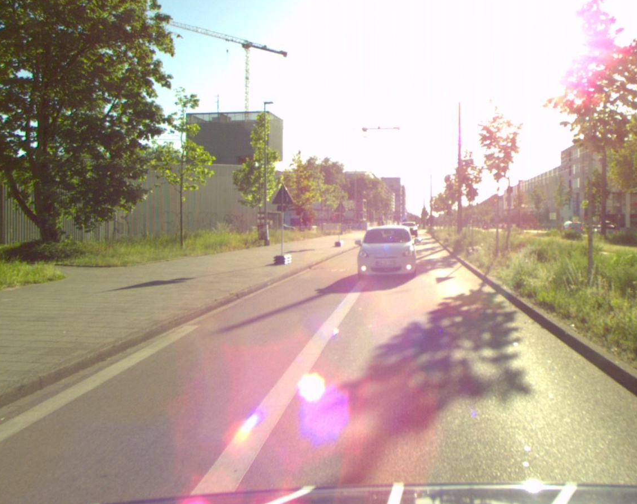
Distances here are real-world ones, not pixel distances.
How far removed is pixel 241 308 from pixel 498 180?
11.8m

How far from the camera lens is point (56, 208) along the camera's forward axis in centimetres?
2374

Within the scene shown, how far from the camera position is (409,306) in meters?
9.87

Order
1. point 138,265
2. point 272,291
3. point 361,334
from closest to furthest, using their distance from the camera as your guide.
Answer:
point 361,334 < point 272,291 < point 138,265

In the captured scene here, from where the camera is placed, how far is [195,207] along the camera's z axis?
135ft

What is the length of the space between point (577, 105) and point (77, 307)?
33.3ft

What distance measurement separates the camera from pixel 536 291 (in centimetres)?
985

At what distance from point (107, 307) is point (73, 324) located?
1.58 m

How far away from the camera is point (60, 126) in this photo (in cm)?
2055

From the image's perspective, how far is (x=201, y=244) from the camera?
25904 mm

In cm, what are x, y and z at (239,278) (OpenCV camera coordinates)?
(-214, 74, 1551)

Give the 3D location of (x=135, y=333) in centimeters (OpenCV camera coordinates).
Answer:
(-259, 119, 815)

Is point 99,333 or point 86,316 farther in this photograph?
point 86,316

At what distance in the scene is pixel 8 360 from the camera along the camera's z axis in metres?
6.80

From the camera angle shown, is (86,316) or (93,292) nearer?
(86,316)

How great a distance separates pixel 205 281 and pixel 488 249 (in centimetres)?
1216

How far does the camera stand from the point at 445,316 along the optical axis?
8.67 metres

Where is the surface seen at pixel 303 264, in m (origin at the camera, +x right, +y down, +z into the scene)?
(-0.38, 0.47, 19.98)

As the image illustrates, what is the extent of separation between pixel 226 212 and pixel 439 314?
39005 mm

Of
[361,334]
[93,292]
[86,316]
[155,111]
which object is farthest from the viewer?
[155,111]

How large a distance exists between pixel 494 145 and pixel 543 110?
9957mm

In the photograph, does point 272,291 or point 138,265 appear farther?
point 138,265

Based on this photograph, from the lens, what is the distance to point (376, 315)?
9.24 m
